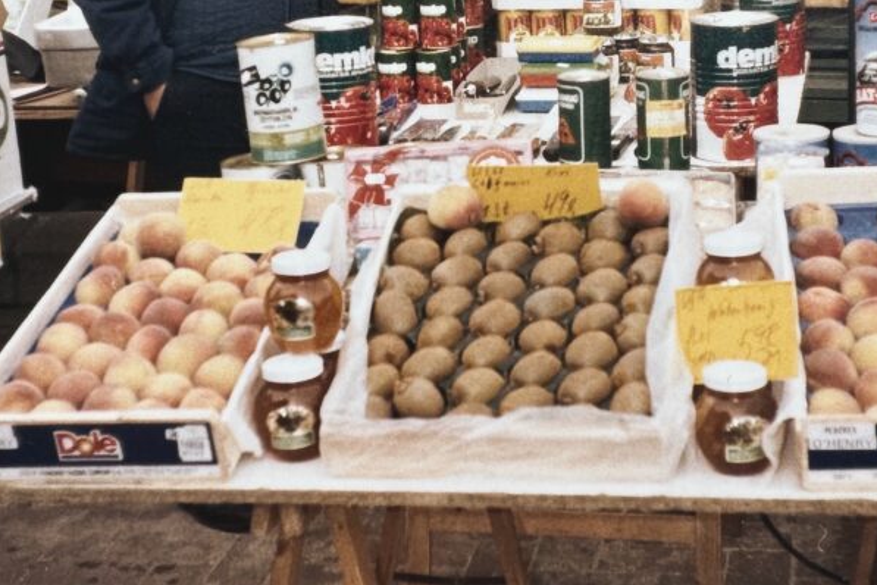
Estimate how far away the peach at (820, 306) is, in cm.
235.4
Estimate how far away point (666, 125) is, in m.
2.98
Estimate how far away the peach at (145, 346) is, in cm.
242.8
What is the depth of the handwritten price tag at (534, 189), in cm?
257.0
